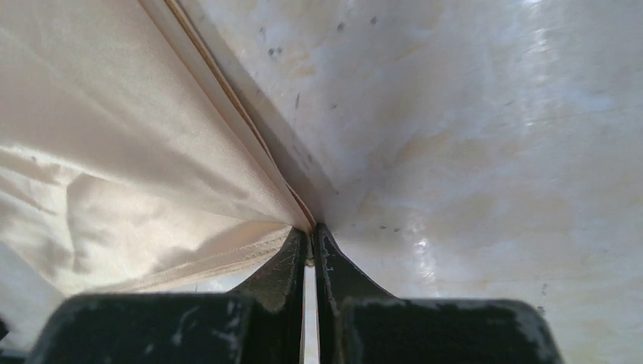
**From this vantage point, how far off is the spot at (541, 97)?**
9.7 centimeters from the camera.

**Between the spot at (26, 127) and the spot at (515, 237), how far is it?**
Roughly 22.6 centimeters in a straight line.

**Answer this for the image: the spot at (515, 237) closer to the camera than the spot at (26, 127)?**
yes

**Tell which is farther away: the spot at (94, 104) or the spot at (51, 160).**
I think the spot at (51, 160).

**Which of these is closer to the viewer: the spot at (244, 64) or the spot at (119, 223)?**
The spot at (244, 64) is closer.

